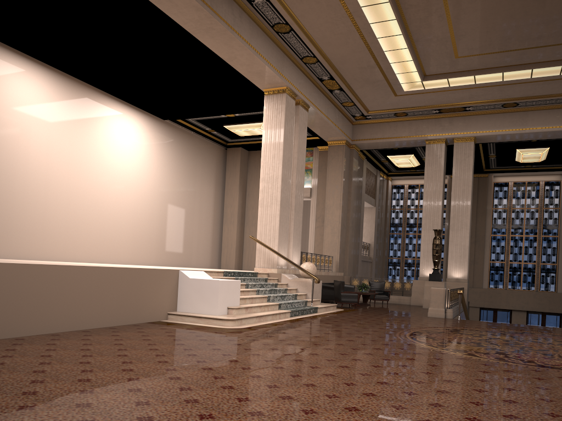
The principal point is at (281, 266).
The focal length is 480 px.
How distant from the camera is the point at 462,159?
1800cm

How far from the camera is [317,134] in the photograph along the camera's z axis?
732 inches

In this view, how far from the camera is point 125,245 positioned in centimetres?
1626

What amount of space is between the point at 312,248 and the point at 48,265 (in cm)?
1447

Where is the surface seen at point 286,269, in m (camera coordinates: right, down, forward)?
(0.16, 0.12, 14.47)

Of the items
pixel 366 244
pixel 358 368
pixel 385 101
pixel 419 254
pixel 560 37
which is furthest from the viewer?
pixel 419 254

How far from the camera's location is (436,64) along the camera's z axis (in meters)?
14.4

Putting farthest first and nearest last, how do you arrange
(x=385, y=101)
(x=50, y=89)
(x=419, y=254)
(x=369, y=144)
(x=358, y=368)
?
(x=419, y=254), (x=369, y=144), (x=385, y=101), (x=50, y=89), (x=358, y=368)

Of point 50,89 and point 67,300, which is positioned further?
point 50,89

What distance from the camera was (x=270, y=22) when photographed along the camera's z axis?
1205 centimetres

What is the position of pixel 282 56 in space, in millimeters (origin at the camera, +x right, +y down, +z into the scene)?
(38, -5810, 13379)

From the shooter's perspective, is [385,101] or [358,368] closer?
[358,368]

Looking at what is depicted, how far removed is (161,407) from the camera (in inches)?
141

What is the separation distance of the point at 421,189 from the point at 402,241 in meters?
2.90

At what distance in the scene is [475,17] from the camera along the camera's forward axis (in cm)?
1174

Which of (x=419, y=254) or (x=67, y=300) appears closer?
(x=67, y=300)

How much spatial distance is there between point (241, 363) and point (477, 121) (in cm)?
1581

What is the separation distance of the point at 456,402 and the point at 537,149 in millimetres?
18420

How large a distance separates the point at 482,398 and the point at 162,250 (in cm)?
1512

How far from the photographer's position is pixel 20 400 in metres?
3.56

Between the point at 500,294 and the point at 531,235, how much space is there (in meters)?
3.31

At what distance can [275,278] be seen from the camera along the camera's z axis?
13.7m

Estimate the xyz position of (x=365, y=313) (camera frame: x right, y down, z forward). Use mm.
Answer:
(2334, 1305, 13312)
